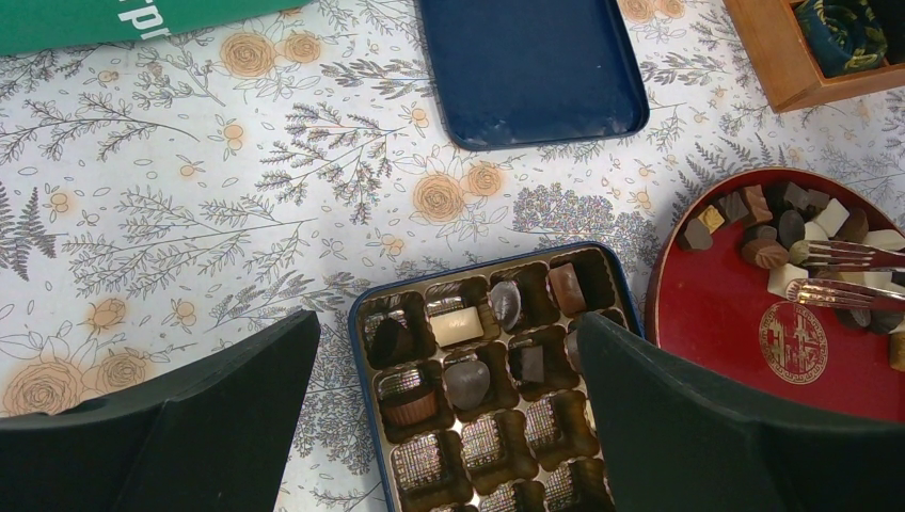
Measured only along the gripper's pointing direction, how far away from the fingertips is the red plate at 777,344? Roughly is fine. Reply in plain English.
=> 0.11 m along the approach axis.
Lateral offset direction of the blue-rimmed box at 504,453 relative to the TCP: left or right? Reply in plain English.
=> right
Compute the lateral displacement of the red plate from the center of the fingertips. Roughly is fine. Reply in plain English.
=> 0.28 m right, more or less.
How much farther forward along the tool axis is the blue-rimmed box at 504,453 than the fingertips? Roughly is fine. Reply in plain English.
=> About 0.02 m, forward only.
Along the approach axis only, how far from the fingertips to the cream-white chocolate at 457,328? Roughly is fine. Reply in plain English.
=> Still 0.08 m.
